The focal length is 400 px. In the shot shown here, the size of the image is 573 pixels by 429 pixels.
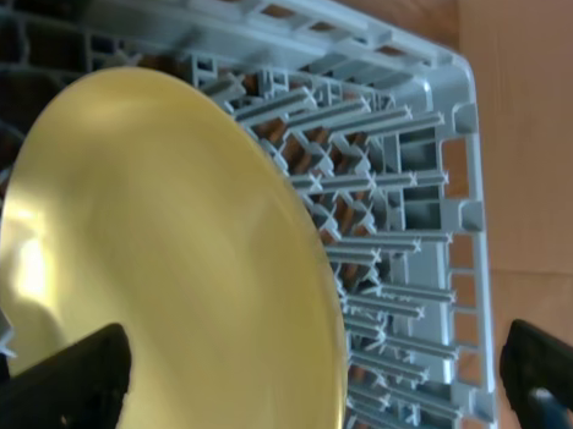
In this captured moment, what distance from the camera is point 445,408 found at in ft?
1.24

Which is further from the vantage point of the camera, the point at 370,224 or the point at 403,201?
the point at 403,201

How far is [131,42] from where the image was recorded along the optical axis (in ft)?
0.81

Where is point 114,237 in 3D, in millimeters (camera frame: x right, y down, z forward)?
(-73, 10, 174)

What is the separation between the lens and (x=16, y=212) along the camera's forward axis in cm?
18.8

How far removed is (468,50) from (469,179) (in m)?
0.28

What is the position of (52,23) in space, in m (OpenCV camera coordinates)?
(-0.126, -0.103, 0.220)

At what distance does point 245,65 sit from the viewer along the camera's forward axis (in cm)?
29.3

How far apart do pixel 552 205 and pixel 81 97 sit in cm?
54.1

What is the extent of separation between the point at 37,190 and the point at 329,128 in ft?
0.77

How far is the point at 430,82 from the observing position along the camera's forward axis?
38.3 cm

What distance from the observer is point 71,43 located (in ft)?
0.75

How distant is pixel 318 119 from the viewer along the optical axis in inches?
12.65

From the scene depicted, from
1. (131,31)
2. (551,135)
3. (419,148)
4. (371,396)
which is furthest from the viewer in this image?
(551,135)

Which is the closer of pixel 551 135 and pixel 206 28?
pixel 206 28

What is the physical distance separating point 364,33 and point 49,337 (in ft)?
0.90

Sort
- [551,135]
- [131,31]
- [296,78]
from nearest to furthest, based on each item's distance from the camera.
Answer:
[131,31] → [296,78] → [551,135]

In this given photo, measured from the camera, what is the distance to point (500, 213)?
539 mm

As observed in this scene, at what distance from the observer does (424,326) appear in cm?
40.4

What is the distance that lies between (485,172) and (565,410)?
0.54 metres

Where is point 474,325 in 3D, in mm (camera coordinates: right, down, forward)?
(189, 112, 387)

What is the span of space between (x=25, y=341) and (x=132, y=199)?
0.336 feet

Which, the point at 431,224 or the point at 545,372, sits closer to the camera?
the point at 545,372
